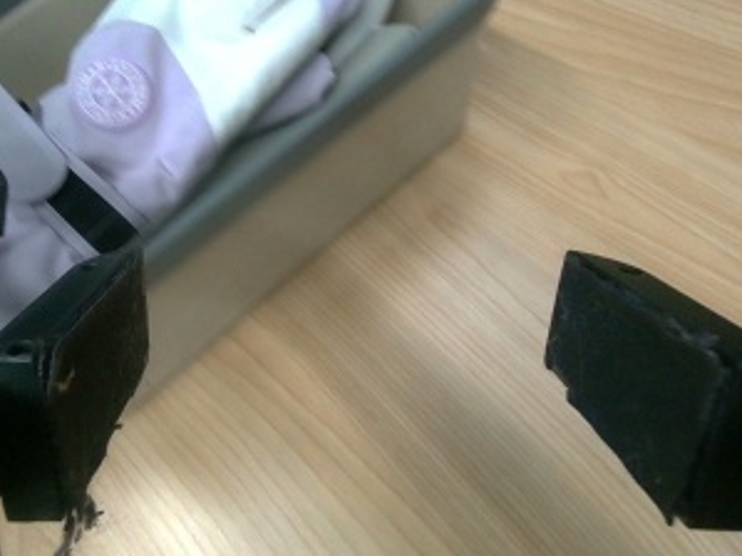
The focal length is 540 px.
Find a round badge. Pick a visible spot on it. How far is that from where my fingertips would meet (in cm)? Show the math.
Where the fingertips would meet: pixel (337, 289), depth ~ 11.2 cm
Round badge: pixel (110, 80), depth ~ 21.8 cm
Forward = object depth - fingertip depth = 21.8 - 11.2 = 10.6 cm
Right of the fingertips ~ -8.3 cm
Down from the fingertips ~ -7.8 cm
Total distance = sqrt(forward**2 + right**2 + down**2) = sqrt(10.6**2 + (-8.3)**2 + (-7.8)**2) = 15.6 cm
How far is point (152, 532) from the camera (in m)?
0.212
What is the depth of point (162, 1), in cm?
22.9
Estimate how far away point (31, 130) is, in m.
0.214
